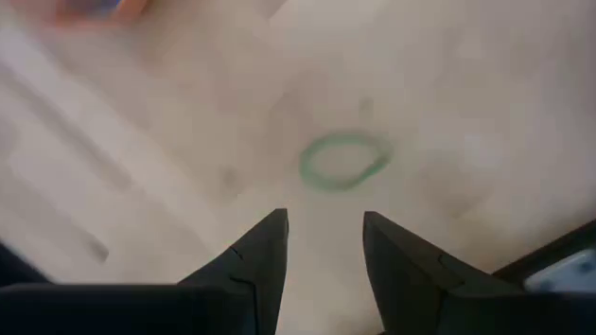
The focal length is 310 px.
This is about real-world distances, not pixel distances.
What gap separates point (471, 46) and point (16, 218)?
45.3 cm

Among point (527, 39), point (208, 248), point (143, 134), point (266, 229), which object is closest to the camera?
point (266, 229)

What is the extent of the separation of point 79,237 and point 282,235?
32.9 centimetres

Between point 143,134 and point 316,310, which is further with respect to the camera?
point 316,310

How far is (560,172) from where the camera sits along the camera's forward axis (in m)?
0.229

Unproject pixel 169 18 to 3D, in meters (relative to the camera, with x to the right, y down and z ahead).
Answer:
(-0.096, -0.112, 0.231)

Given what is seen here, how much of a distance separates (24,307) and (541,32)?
0.273m

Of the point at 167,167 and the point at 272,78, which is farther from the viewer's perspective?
the point at 167,167

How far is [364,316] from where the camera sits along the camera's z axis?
12.01 inches

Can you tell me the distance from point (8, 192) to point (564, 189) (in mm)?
507

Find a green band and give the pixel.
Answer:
(342, 160)

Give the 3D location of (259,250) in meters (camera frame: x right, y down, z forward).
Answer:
(-0.009, 0.020, 0.073)

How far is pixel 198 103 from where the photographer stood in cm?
25.1

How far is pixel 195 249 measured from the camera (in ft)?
1.003

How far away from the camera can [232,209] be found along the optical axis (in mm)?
283

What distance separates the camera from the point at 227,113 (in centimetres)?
25.1

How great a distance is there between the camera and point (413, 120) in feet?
0.760

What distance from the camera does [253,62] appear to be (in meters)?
0.234
